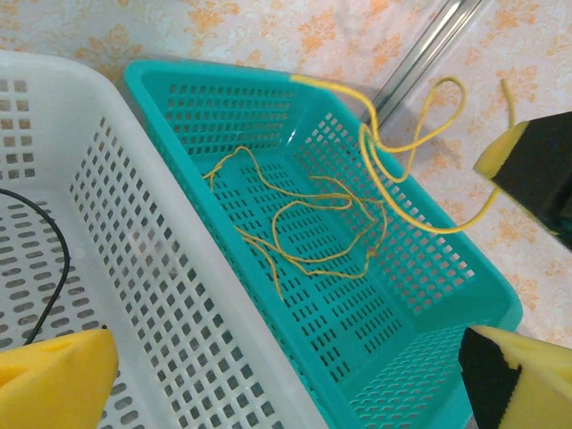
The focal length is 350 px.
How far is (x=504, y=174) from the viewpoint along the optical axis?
0.176 m

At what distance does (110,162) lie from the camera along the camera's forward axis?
0.246 meters

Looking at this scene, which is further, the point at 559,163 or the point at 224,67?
the point at 224,67

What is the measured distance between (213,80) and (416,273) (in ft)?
0.971

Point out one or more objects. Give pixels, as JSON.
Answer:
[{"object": "black cable", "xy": [65, 256]}]

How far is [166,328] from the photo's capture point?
0.727ft

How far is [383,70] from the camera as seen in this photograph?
0.526m

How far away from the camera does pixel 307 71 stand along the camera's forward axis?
0.441 m

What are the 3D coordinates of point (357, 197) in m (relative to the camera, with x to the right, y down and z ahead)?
(0.092, -0.022, 0.424)

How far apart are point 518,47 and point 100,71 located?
19.36 inches

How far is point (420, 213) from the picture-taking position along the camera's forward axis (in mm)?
380

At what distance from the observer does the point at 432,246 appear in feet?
1.237

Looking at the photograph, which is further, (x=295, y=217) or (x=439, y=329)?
(x=295, y=217)

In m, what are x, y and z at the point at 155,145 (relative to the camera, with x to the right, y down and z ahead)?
(-0.094, -0.052, 0.260)

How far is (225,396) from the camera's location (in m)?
0.193

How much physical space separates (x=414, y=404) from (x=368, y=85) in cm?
44.9

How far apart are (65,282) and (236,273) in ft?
0.444

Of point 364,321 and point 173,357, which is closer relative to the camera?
point 173,357
